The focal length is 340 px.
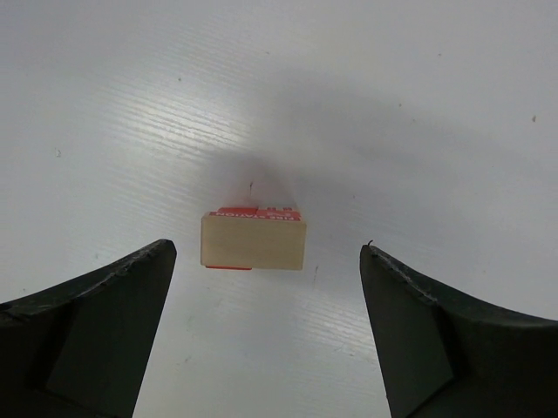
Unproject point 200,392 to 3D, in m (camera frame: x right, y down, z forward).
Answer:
(-0.070, 0.159, 0.300)

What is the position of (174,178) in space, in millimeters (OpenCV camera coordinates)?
(-78, -26, 257)

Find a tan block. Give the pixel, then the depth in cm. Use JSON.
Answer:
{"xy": [254, 245], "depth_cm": 19.4}

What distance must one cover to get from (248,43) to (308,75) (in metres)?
0.047

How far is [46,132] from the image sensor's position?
24.5cm

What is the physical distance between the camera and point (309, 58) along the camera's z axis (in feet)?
0.800

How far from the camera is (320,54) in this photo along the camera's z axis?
0.244 m

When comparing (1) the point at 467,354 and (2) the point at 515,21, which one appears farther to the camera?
(2) the point at 515,21

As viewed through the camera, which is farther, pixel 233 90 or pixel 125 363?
pixel 233 90

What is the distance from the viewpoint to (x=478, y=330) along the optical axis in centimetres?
6.1

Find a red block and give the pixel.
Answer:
(258,212)

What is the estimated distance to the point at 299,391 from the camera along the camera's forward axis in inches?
12.04

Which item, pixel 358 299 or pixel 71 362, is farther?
pixel 358 299

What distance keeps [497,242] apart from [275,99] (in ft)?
0.714

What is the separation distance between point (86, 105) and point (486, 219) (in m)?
0.321

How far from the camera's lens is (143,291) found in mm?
119

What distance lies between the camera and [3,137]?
243 mm

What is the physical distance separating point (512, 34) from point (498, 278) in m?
0.193

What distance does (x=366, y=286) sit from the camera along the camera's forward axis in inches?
5.39
